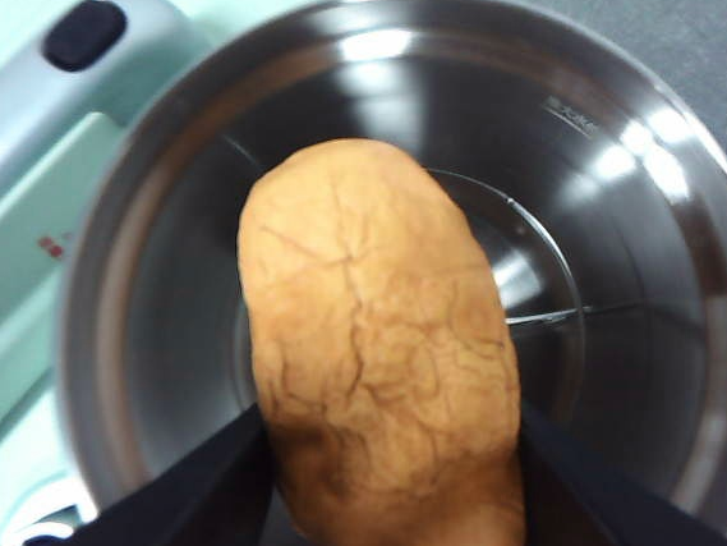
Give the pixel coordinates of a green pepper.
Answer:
Green pepper not visible
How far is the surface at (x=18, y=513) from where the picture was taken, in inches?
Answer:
7.3
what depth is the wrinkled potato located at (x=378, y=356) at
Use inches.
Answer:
3.7
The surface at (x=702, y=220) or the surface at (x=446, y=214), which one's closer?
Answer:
surface at (x=446, y=214)
